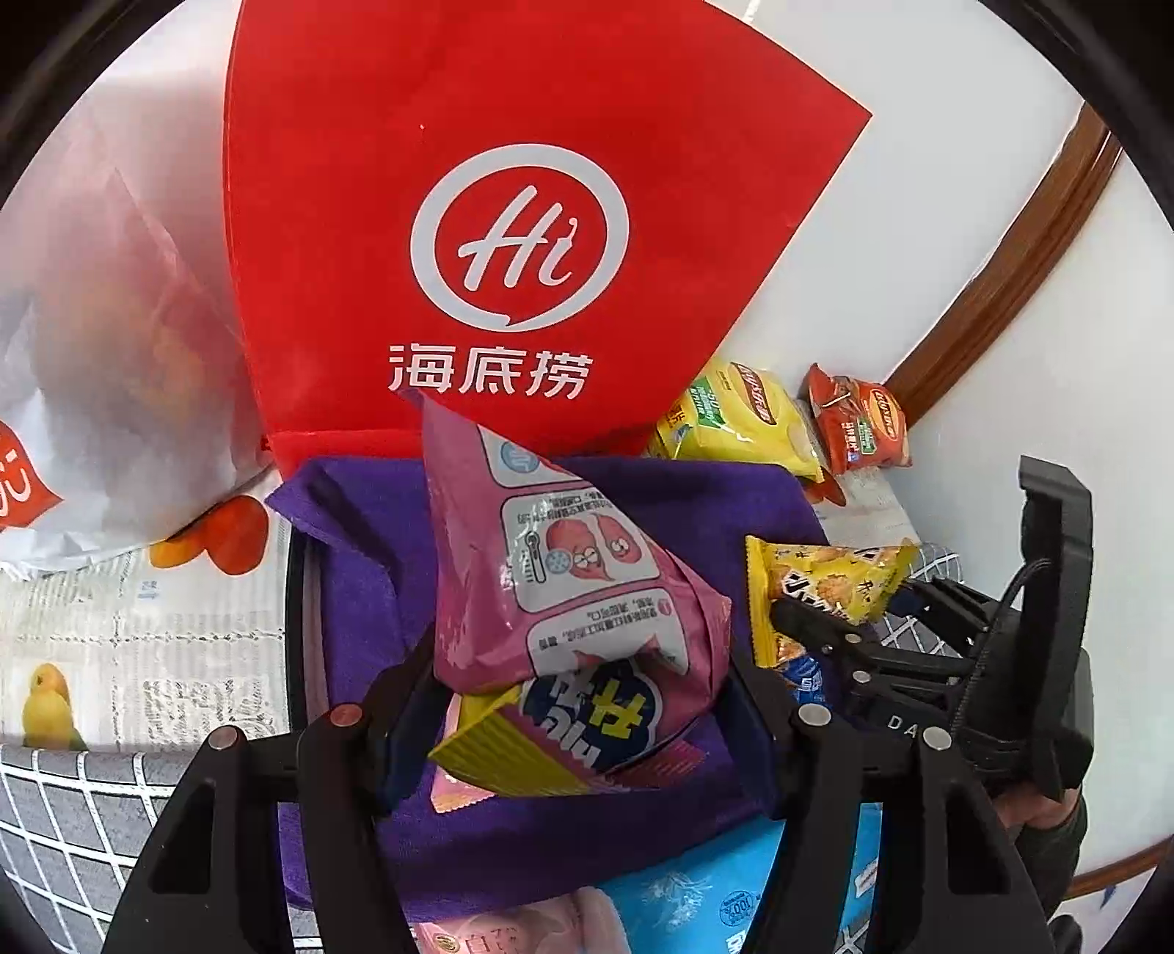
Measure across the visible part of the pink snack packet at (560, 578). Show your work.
Physical span ≈ 4.6 cm
Edge pixels: (480, 693), (613, 504)
Span in the image = √((613 - 480)² + (693 - 504)²) = 231 px
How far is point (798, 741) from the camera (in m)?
0.068
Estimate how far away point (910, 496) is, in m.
0.531
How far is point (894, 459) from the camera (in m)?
0.460
